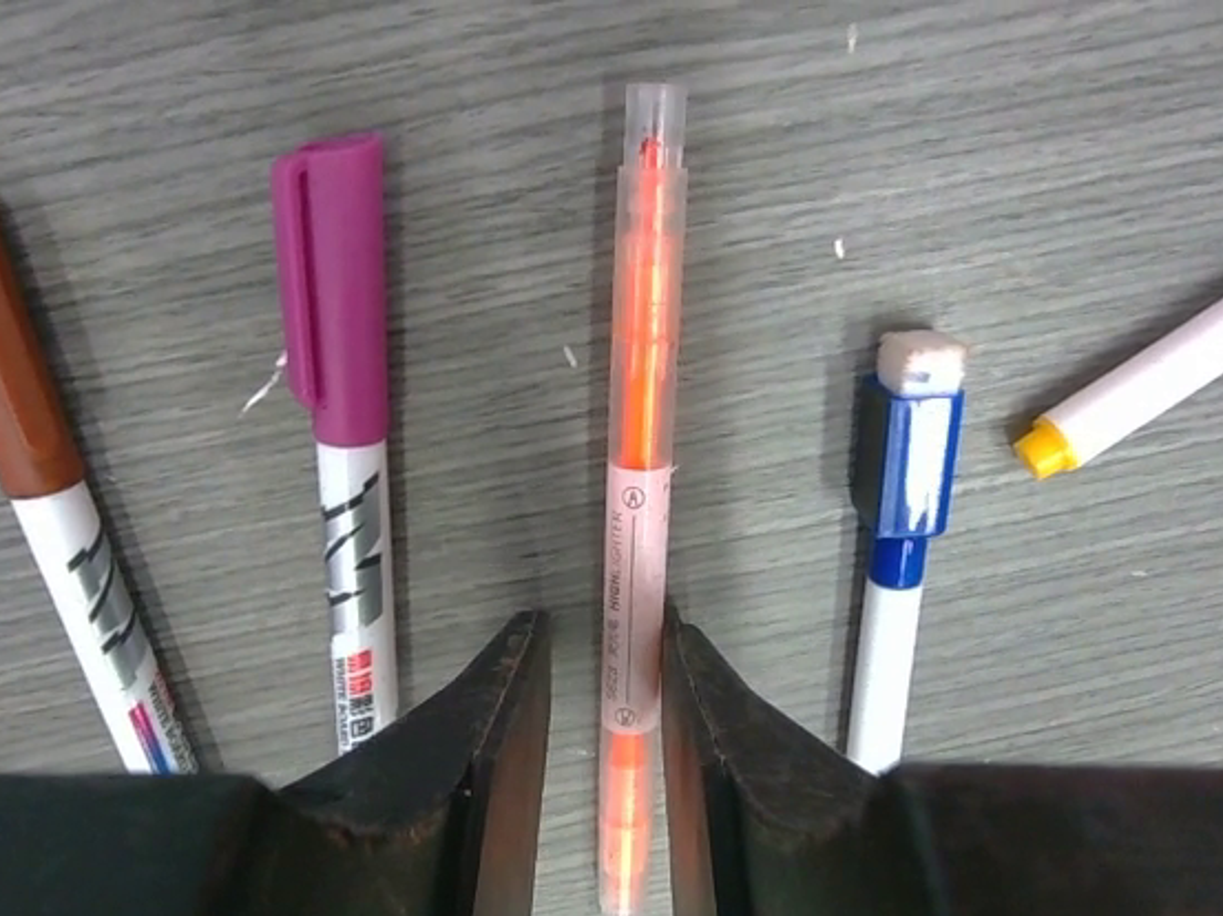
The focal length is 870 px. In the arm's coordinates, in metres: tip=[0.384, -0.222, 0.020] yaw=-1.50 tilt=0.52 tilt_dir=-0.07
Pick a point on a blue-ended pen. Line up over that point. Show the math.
Blue-ended pen: pixel (910, 410)
Going straight down, the gripper lands at: (599, 634)
Gap right in the picture ≈ 0.044 m
Gap up in the picture ≈ 0.043 m
Picture right, in the arm's axes = (cos(yaw), sin(yaw)) = (cos(-1.50), sin(-1.50)) = (0.071, -0.997)
Picture up, in the arm's axes = (-sin(yaw), cos(yaw)) = (0.997, 0.071)
Move = gap right × picture right + gap up × picture up = 0.044 × (0.071, -0.997) + 0.043 × (0.997, 0.071) = (0.046, -0.041) m
Target = tip + move = (0.384, -0.222) + (0.046, -0.041) = (0.430, -0.263) m
Length of the move = √(0.046² + (-0.041)²) = 0.062 m
Lined up before moving (within 0.02 m)? 0.062 ≥ 0.02, so no
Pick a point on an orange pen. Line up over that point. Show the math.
Orange pen: pixel (649, 178)
Going straight down, the gripper lands at: (599, 634)
Gap right in the picture ≈ 0.005 m
Gap up in the picture ≈ 0.073 m
Picture right, in the arm's axes = (cos(yaw), sin(yaw)) = (cos(-1.50), sin(-1.50)) = (0.071, -0.997)
Picture up, in the arm's axes = (-sin(yaw), cos(yaw)) = (0.997, 0.071)
Move = gap right × picture right + gap up × picture up = 0.005 × (0.071, -0.997) + 0.073 × (0.997, 0.071) = (0.073, 0.000) m
Target = tip + move = (0.384, -0.222) + (0.073, 0.000) = (0.457, -0.222) m
Length of the move = √(0.073² + 0.000²) = 0.073 m
Lined up before moving (within 0.02 m)? 0.073 ≥ 0.02, so no
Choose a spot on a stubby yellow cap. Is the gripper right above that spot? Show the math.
Stubby yellow cap: pixel (1042, 448)
Going straight down, the gripper lands at: (599, 634)
Gap right in the picture ≈ 0.069 m
Gap up in the picture ≈ 0.035 m
Picture right, in the arm's axes = (cos(yaw), sin(yaw)) = (cos(-1.50), sin(-1.50)) = (0.071, -0.997)
Picture up, in the arm's axes = (-sin(yaw), cos(yaw)) = (0.997, 0.071)
Move = gap right × picture right + gap up × picture up = 0.069 × (0.071, -0.997) + 0.035 × (0.997, 0.071) = (0.040, -0.066) m
Target = tip + move = (0.384, -0.222) + (0.040, -0.066) = (0.424, -0.288) m
Length of the move = √(0.040² + (-0.066)²) = 0.077 m
Lined up (within 0.02 m)? 0.077 ≥ 0.02, so no
